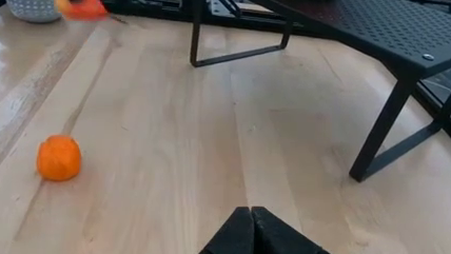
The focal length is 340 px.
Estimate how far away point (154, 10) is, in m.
0.674
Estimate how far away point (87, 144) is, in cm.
35.7
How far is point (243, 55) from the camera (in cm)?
58.7
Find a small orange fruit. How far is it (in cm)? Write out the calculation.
Position in the image: (58, 159)
Edge pixels: (59, 135), (59, 180)
Apparent size = 180 - 135 = 45 px
Actual size ~ 4.1 cm
Depth = focal length * actual size / apparent size = 340 * 4.1 / 45 = 31.0 cm
